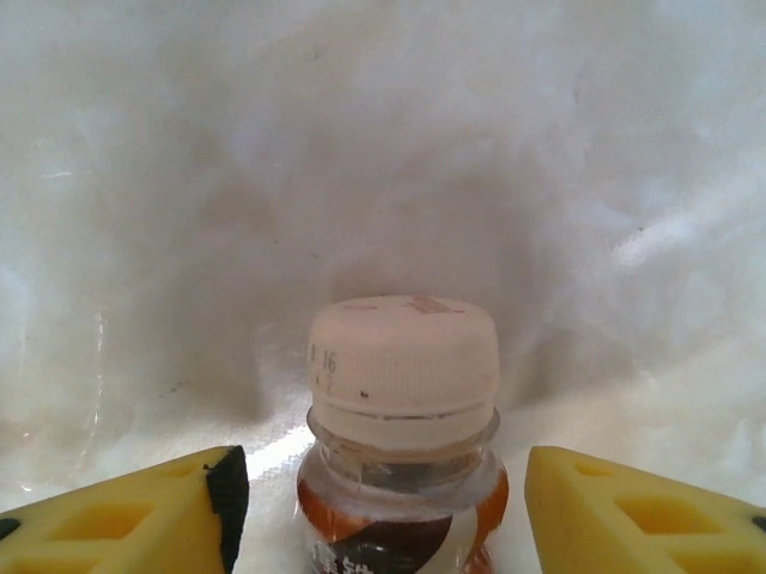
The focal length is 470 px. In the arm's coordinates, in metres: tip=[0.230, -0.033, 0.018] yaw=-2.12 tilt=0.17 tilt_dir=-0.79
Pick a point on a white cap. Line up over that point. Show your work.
White cap: at (402, 359)
Going straight down, the gripper lands at: (386, 469)
Offset right in the picture ≈ 0.002 m
Offset up in the picture ≈ 0.028 m
Picture right, in the arm's axes = (cos(yaw), sin(yaw)) = (cos(-2.12), sin(-2.12)) = (-0.522, -0.853)
Picture up, in the arm's axes = (-sin(yaw), cos(yaw)) = (0.853, -0.522)
Move = offset right × picture right + offset up × picture up = 0.002 × (-0.522, -0.853) + 0.028 × (0.853, -0.522) = (0.023, -0.016) m
Target = tip + move = (0.230, -0.033) + (0.023, -0.016) = (0.253, -0.049) m
Distance to move = √(0.023² + (-0.016)²) = 0.028 m
Lined up before the move (within 0.02 m)? 0.028 ≥ 0.02, so no
